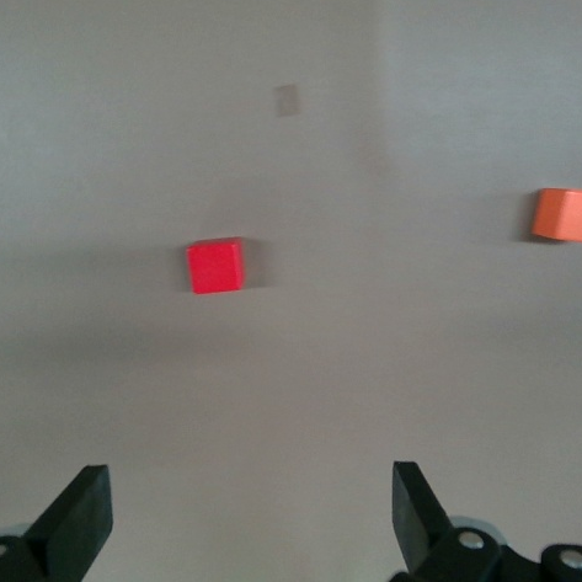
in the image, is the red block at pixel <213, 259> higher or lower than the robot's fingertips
Higher.
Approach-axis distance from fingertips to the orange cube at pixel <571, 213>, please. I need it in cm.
About 31.3 cm.
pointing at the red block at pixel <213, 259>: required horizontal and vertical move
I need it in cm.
Left 6.1 cm, then up 6.8 cm.
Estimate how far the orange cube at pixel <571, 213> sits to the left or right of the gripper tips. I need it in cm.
Right 29.2 cm.
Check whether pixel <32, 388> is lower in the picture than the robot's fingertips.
No.
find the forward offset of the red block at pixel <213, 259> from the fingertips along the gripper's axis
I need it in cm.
About 32.1 cm.
